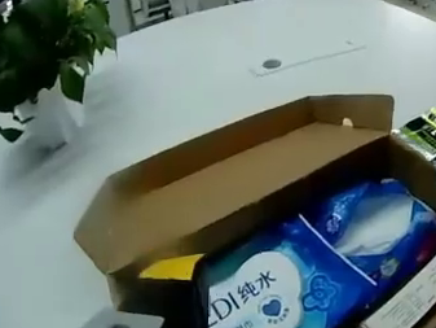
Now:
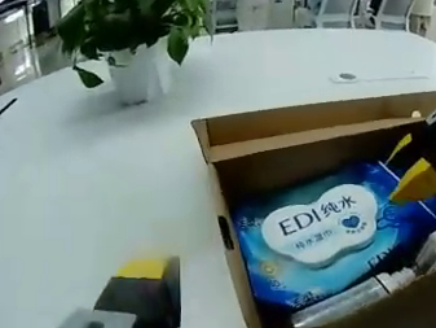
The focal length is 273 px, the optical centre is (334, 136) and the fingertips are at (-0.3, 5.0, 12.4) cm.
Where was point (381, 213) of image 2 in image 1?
[308, 287]
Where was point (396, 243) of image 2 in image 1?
out of view
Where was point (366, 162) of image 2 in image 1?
[283, 221]
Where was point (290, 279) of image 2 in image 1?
out of view
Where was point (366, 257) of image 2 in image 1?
out of view
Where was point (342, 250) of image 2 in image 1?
out of view
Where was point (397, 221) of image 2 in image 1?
[326, 300]
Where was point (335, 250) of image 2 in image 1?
out of view
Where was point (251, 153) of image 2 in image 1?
[150, 241]
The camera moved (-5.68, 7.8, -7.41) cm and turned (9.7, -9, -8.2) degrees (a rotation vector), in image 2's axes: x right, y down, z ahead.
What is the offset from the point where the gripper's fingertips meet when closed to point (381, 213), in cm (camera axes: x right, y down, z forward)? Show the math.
Same point in image 1: (308, 287)
Lens distortion: too large to triangulate
Depth ≈ 24.1 cm
Right of the camera ≈ 4.3 cm
Down from the camera ≈ 7.1 cm
From the fingertips = (right, down, depth) - fingertips = (4.3, 7.1, 24.1) - (-0.3, 5.0, 12.4) = (4.6, 2.1, 11.7) cm
Is that point where the fingertips would close? no
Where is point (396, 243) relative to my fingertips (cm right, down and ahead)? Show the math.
Same point in image 1: out of view, so can't triangulate
Depth ≈ 21.4 cm
Right of the camera ≈ 5.2 cm
Down from the camera ≈ 9.0 cm
From the fingertips = (right, down, depth) - fingertips = (5.2, 9.0, 21.4) - (-0.3, 5.0, 12.4) = (5.5, 4.0, 9.0) cm
Is that point where the fingertips would close? no
